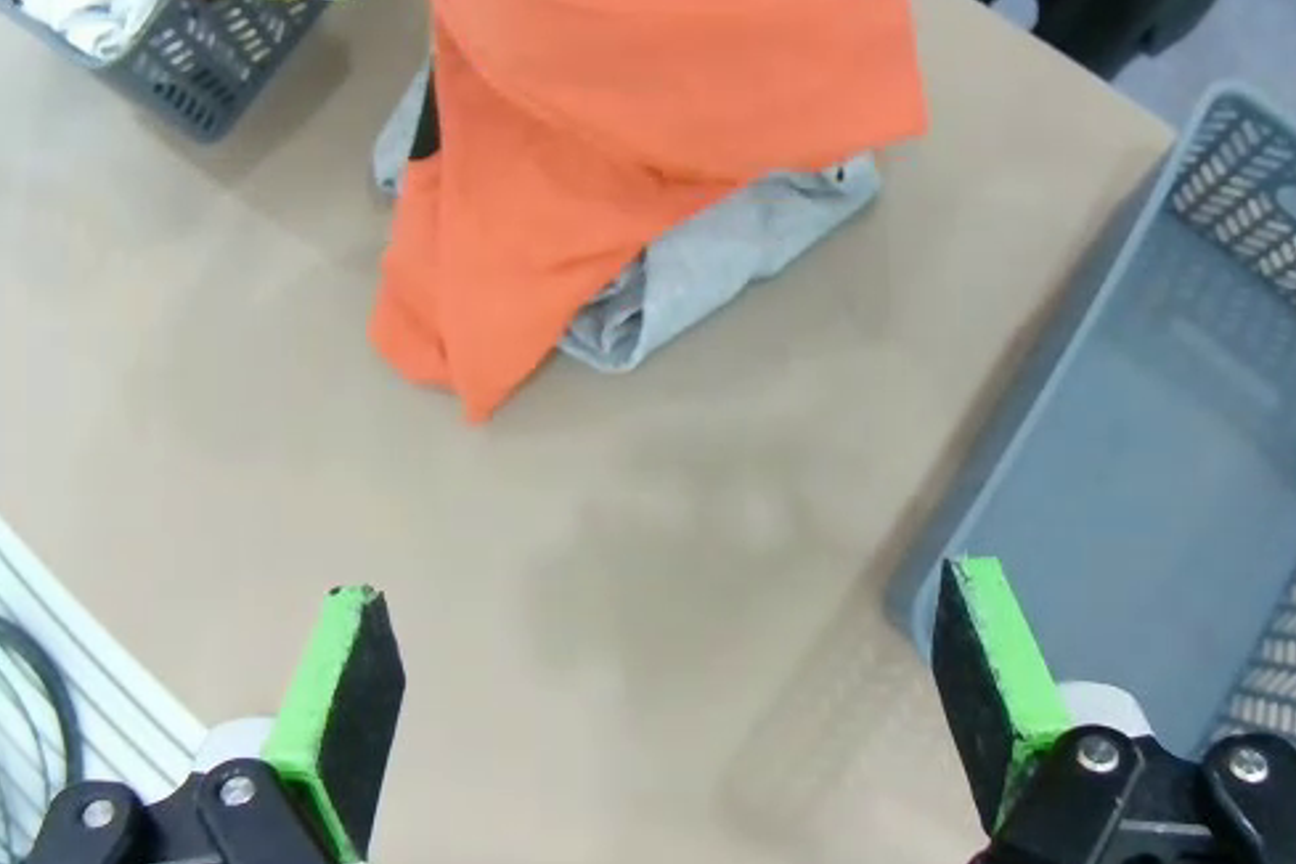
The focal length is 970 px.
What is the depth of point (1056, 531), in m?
0.475
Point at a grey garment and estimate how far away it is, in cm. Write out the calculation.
Position in the image: (743, 239)
Edge pixels: (567, 353), (870, 157)
Apparent size = √((870 − 567)² + (353 − 157)²) = 361 px
Physical size ≈ 18.3 cm
Distance from the camera = focal length × physical size ÷ apparent size = 970 × 18.3 ÷ 361 = 49.2 cm
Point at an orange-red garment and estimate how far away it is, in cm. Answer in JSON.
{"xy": [671, 19], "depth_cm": 26.6}
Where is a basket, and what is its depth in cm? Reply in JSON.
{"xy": [1215, 483], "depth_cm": 48.0}
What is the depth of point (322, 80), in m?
0.528
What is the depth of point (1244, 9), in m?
1.524
